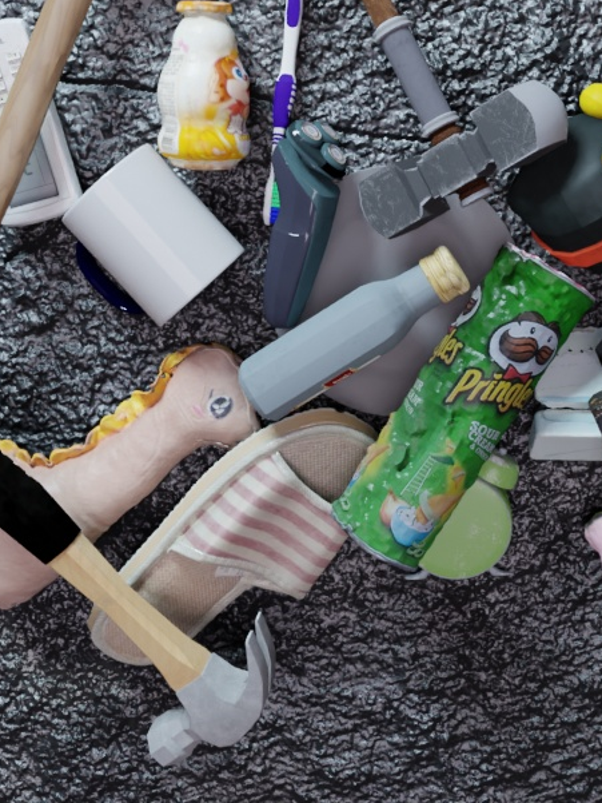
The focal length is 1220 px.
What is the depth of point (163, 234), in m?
0.801
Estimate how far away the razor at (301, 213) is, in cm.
82.9
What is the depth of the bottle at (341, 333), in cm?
82.5
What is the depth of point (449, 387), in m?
0.778
